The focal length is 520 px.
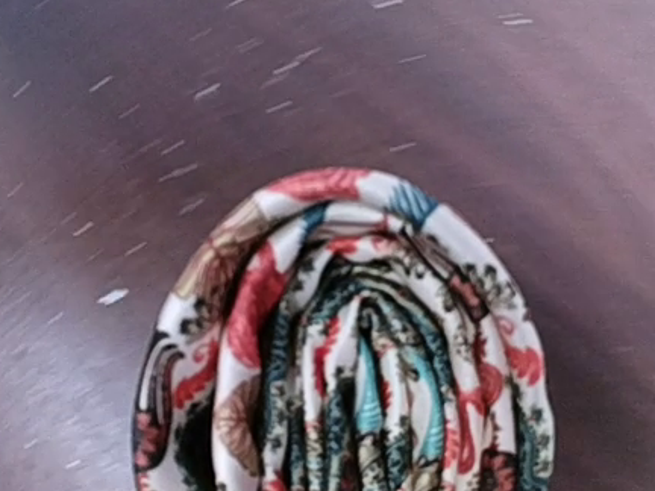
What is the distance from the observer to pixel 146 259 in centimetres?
14.0

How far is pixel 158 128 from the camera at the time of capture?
0.15 m

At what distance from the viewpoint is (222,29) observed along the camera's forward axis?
166 millimetres

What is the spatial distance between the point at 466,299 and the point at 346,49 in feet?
0.39

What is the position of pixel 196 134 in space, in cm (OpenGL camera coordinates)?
(-4.0, 3.4, -15.3)

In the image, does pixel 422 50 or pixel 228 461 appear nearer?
pixel 228 461

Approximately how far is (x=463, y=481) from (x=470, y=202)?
3.70 inches

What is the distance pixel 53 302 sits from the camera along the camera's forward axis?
0.14 metres

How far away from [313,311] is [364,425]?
0.060ft

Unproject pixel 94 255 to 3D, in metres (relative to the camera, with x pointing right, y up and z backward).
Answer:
(-0.068, -0.003, -0.141)

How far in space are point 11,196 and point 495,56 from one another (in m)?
0.17

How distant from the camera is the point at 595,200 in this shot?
0.14m

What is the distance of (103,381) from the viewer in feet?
0.42

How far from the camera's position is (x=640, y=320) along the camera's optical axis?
0.13m

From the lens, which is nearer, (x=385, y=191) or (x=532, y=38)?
(x=385, y=191)

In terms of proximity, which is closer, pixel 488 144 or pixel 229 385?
pixel 229 385

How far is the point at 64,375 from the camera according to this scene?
130 millimetres

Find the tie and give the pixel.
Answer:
(351, 412)
